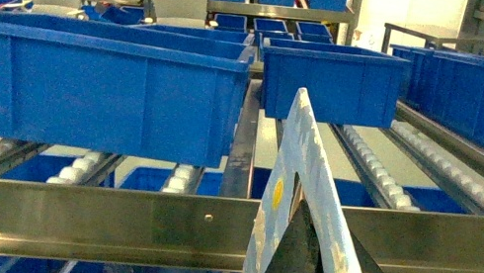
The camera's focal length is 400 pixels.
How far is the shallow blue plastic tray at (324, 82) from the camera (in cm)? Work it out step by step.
Physical span ≈ 31.4 cm
Edges: (264, 77), (399, 89)
Apparent span = √((399 - 264)² + (89 - 77)²) = 136 px
Depth = focal length × physical span / apparent span = 400 × 31.4 / 136 = 92.4 cm
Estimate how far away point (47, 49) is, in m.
0.56
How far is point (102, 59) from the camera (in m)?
0.56
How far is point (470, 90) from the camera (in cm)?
87.1
